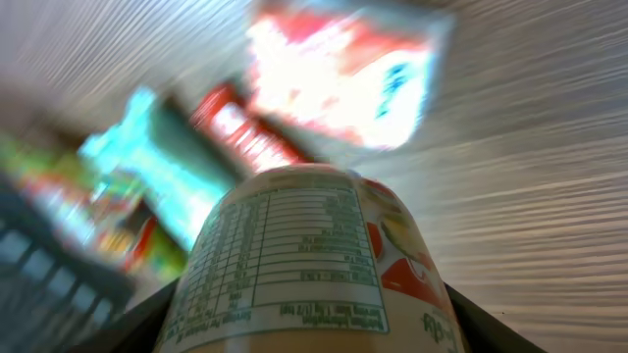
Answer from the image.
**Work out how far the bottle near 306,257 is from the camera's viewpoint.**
6.2 cm.

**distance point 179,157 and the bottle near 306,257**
17.5 cm.

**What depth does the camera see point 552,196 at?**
16.0 cm.

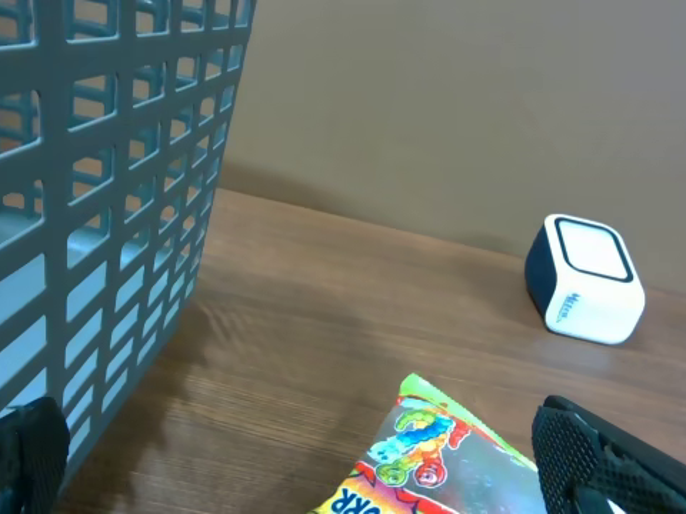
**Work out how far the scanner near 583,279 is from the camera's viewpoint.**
47.1 cm.

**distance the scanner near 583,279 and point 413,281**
16.5 cm.

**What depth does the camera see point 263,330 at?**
38.8 cm.

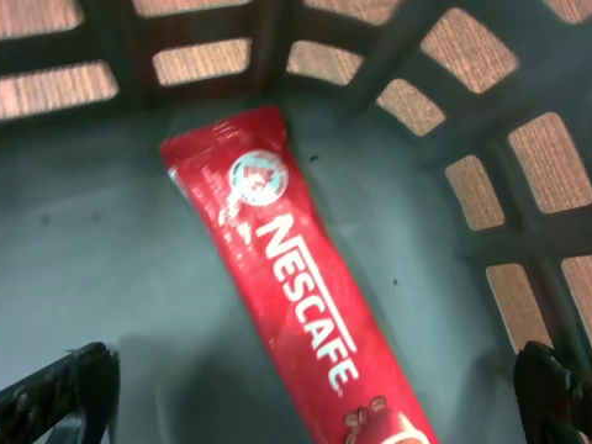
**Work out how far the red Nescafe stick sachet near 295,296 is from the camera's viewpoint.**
11.0 cm.

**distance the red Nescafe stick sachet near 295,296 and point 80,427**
5.6 cm.

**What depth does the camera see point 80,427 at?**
8.6 cm.

